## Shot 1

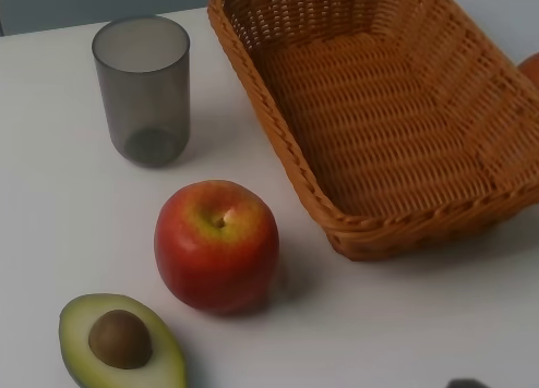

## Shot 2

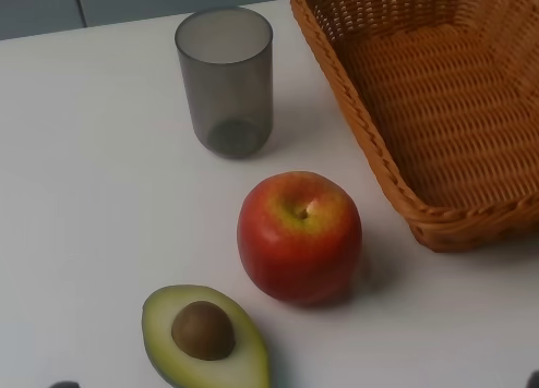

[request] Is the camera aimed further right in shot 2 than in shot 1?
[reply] No
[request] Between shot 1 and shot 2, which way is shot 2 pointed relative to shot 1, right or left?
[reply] Left
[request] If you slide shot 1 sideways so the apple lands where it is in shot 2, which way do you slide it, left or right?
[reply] Right
